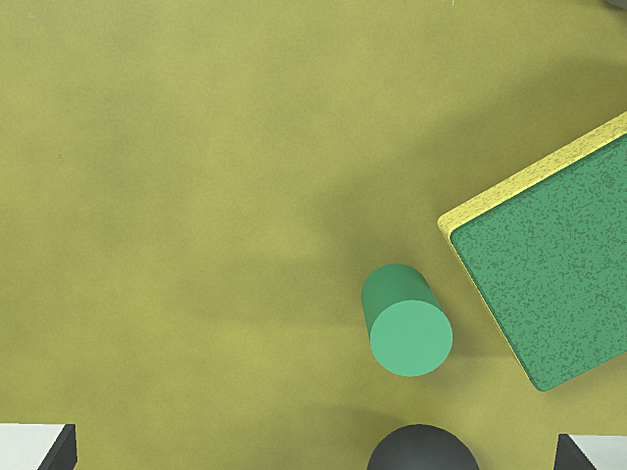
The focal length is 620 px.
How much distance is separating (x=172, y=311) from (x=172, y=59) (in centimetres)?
9.6

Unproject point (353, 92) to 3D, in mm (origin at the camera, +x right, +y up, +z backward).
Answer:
(14, 51, -222)

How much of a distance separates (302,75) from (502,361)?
5.26 inches

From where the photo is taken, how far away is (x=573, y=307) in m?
0.21

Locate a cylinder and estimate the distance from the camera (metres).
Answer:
(405, 321), 0.198 metres

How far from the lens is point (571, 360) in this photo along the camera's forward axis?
215 millimetres

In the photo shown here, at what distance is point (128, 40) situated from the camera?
0.22 metres

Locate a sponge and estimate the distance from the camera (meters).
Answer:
[591,241], 0.205 meters

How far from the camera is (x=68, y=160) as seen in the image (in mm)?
228

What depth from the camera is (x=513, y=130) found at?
0.23 metres

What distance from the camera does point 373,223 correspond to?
0.23 metres

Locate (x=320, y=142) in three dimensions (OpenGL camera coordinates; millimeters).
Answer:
(3, 34, -226)

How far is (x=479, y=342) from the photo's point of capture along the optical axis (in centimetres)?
24.4

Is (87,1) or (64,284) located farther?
(64,284)

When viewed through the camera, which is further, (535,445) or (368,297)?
(535,445)

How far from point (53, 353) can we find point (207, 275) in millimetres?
72

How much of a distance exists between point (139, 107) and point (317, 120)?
0.07 metres

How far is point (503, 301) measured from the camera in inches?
8.26
